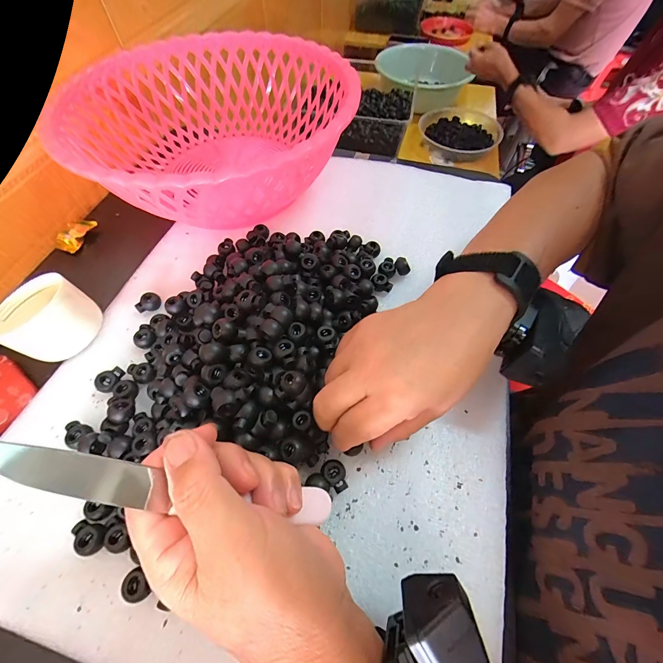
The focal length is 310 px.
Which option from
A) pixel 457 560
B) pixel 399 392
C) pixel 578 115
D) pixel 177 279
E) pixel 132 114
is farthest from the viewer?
pixel 578 115

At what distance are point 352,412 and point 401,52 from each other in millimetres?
1522

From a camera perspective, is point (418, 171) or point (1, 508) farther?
point (418, 171)

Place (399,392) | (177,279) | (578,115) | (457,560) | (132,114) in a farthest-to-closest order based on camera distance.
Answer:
(578,115)
(132,114)
(177,279)
(457,560)
(399,392)

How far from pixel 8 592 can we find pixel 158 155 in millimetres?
444

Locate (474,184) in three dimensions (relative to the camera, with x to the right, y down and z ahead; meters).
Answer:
(0.185, -0.189, 0.406)

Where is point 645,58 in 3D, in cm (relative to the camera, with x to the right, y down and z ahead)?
(66.9, -58.1, 66.9)

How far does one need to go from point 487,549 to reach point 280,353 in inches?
7.58

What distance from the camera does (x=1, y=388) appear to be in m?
0.264

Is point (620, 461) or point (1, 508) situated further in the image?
point (1, 508)

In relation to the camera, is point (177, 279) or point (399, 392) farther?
point (177, 279)

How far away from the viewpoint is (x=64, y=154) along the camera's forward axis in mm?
260

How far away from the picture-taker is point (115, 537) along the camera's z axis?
0.184 meters

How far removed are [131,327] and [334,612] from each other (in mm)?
278

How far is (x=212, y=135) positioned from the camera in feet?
1.445

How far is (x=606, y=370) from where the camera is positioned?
212 millimetres

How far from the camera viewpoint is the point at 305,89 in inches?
15.63

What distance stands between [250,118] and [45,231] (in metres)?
0.290

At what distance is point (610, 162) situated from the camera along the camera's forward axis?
0.249 m

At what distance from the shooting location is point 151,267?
1.088ft

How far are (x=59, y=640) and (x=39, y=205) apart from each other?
37.9cm

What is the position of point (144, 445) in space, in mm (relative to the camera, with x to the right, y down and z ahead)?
(-133, 81, 223)

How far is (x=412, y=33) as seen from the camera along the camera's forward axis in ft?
4.730
